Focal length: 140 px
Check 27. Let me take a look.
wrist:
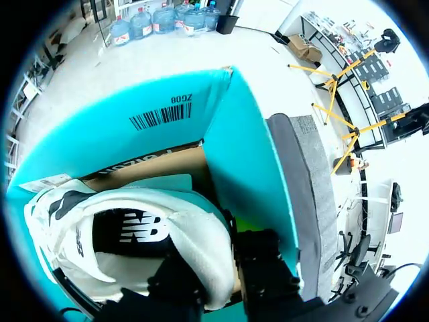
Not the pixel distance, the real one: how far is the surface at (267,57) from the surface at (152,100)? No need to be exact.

204 centimeters

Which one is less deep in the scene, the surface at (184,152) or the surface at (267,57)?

The surface at (184,152)

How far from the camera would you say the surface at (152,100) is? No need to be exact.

6 centimeters

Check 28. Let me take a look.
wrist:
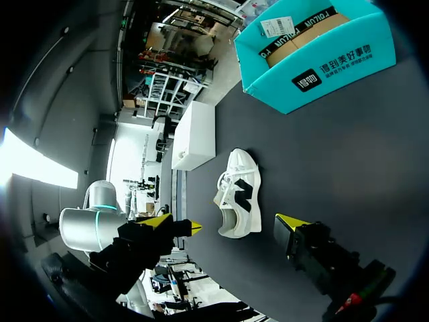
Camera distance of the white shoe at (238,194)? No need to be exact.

40 centimeters

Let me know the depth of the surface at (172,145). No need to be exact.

181 centimeters

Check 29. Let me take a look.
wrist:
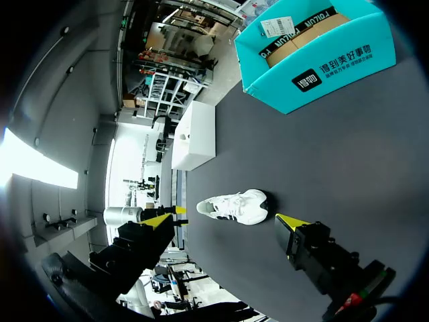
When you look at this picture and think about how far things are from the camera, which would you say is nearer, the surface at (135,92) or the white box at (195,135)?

The white box at (195,135)

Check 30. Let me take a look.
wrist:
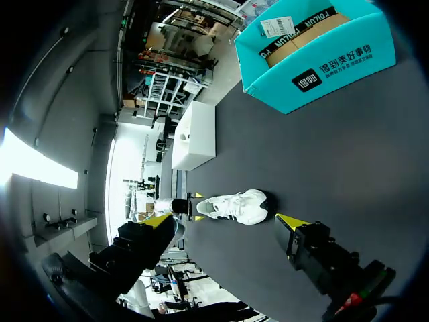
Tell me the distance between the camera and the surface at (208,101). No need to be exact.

296 centimeters

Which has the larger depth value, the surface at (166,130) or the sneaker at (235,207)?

The surface at (166,130)

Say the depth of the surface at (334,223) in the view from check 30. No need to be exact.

21 centimeters

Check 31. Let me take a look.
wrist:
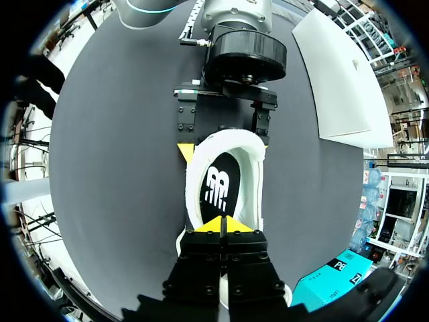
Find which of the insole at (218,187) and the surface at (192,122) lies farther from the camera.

The insole at (218,187)

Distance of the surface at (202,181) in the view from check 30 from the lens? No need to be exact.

80 centimeters

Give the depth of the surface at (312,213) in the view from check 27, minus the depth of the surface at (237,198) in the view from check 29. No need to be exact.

-14 centimeters

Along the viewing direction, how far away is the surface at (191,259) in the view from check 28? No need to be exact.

177 centimeters

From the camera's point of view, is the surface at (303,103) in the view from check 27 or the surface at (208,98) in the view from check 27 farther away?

The surface at (303,103) in the view from check 27

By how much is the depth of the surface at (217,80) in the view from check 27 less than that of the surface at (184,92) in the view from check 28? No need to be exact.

386 centimeters

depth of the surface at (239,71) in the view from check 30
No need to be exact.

202 centimeters

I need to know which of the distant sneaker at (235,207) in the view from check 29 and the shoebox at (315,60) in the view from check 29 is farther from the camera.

The distant sneaker

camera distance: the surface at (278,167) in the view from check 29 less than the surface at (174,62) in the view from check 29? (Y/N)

Y

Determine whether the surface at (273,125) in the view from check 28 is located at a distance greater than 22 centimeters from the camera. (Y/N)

Y

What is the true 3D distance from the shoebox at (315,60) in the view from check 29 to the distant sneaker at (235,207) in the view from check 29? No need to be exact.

41 centimeters

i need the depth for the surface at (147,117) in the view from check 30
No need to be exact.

447 centimeters

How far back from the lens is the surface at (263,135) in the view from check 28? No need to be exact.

43 centimeters

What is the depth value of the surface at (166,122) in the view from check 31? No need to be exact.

20 centimeters

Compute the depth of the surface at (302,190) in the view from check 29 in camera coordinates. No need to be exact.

30 centimeters

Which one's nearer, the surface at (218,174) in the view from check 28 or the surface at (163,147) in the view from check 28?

The surface at (218,174) in the view from check 28

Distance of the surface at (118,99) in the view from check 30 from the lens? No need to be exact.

356 centimeters

